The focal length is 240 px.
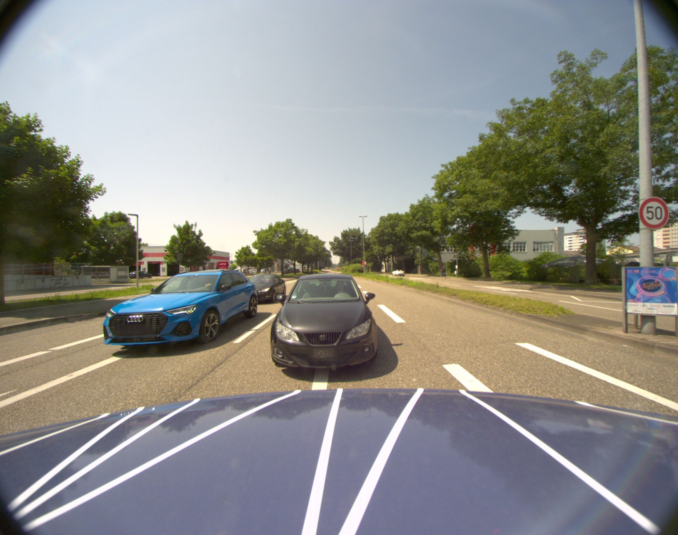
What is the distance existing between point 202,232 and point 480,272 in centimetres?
4500

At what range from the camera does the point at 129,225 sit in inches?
1268

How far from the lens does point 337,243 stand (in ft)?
244

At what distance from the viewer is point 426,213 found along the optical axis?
41658 mm

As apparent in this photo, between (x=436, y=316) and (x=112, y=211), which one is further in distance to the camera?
(x=112, y=211)

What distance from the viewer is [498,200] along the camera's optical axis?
18864 mm

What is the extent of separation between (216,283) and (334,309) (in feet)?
12.1

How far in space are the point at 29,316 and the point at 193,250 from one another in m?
27.1

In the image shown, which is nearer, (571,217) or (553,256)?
(571,217)

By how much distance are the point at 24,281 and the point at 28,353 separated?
63.3 ft

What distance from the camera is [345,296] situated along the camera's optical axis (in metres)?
6.29

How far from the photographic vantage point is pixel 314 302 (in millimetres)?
5446

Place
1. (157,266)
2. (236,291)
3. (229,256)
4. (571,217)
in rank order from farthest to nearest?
(229,256)
(157,266)
(571,217)
(236,291)

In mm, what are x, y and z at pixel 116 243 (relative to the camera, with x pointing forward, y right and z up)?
(29781, -28069, 3380)

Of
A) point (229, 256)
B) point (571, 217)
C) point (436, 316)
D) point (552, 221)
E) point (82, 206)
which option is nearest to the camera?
point (436, 316)

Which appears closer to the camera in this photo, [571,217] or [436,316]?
[436,316]

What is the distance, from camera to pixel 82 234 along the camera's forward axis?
1154 cm

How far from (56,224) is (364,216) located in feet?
114

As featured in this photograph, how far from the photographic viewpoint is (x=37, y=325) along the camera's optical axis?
744 centimetres

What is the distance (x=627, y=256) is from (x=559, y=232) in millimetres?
62162

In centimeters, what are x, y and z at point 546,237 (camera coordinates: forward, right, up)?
(7010, 6066, 960)

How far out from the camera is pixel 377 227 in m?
64.6

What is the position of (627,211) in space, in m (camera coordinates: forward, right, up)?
(15.39, 18.53, 3.81)
